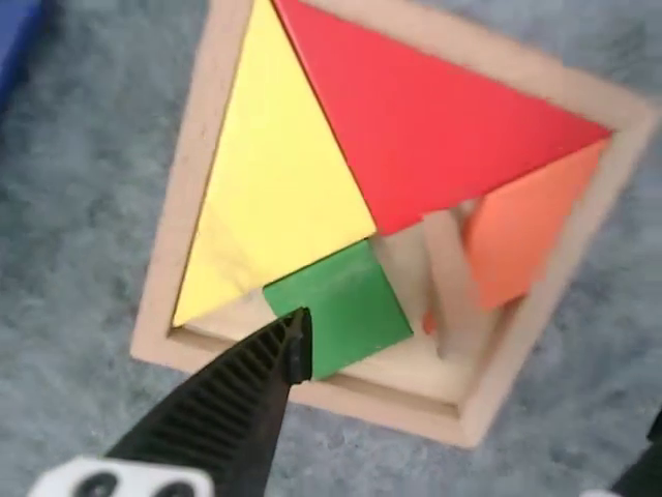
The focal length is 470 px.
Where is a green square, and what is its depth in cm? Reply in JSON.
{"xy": [348, 301], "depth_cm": 14.3}
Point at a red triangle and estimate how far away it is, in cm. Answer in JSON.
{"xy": [435, 124], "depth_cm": 12.6}
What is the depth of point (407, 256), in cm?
14.7
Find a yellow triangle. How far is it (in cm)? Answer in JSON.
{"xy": [271, 197], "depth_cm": 13.1}
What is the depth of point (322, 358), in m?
0.150
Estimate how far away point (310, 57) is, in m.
0.120
